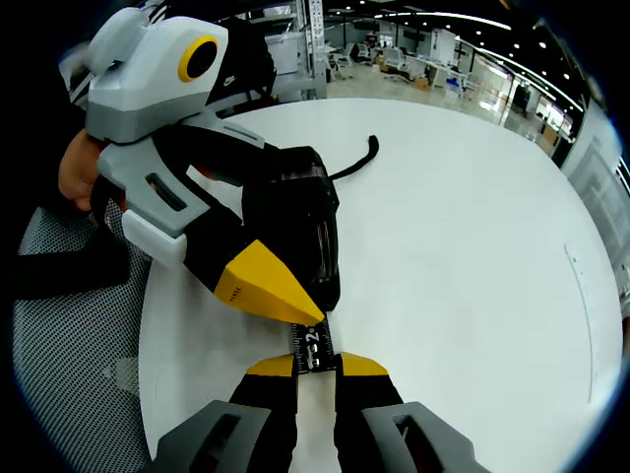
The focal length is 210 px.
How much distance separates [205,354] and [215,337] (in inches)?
0.67

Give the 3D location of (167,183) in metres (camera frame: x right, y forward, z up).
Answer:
(-0.069, 0.075, 0.031)

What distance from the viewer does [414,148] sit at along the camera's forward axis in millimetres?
255

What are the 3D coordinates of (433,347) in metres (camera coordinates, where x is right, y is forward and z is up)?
(0.085, 0.124, -0.071)

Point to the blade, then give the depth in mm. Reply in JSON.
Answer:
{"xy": [312, 343], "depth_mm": 109}

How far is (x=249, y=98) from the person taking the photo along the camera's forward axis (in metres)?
0.785

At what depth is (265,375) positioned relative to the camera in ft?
0.256

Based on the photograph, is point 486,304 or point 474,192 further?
point 474,192

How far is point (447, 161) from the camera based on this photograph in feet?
0.779

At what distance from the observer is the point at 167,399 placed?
10.8 centimetres

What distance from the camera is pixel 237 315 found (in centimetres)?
14.8

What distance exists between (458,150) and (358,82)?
3.705 metres

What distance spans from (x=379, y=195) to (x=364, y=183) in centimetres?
2.3

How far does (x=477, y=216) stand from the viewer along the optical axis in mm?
182

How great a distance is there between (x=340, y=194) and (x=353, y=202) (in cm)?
1.8

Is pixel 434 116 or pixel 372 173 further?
pixel 434 116

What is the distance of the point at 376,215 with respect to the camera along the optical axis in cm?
19.0

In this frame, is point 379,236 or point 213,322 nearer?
point 213,322
